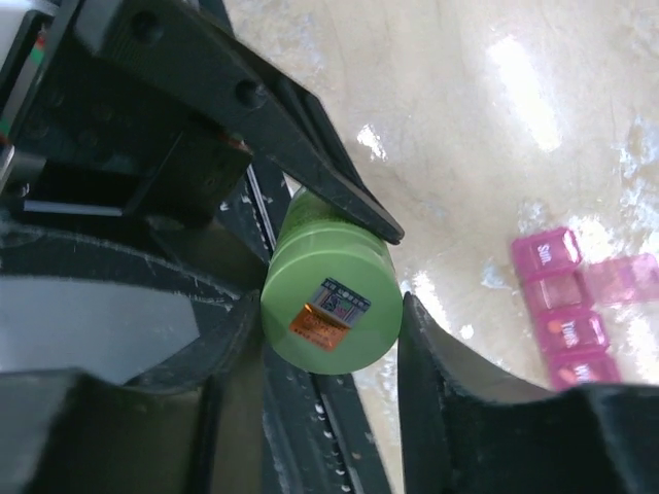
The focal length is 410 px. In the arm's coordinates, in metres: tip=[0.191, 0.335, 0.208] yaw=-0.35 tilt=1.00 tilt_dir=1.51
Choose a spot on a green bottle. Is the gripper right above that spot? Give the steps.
Green bottle: at (331, 298)
Going straight down, the gripper lands at: (333, 302)
Offset right in the image ~ 0.007 m
Offset up in the image ~ 0.001 m
Image right, in the arm's axes = (cos(yaw), sin(yaw)) = (cos(-0.35), sin(-0.35)) = (0.939, -0.343)
Image up, in the arm's axes = (-sin(yaw), cos(yaw)) = (0.343, 0.939)
Move = offset right * image right + offset up * image up = 0.007 * (0.939, -0.343) + 0.001 * (0.343, 0.939) = (0.007, -0.001) m
Target = tip + move = (0.191, 0.335) + (0.007, -0.001) = (0.198, 0.334) m
Distance to move = sqrt(0.007**2 + (-0.001)**2) = 0.007 m
Lined up (within 0.02 m)? 0.007 < 0.02, so yes
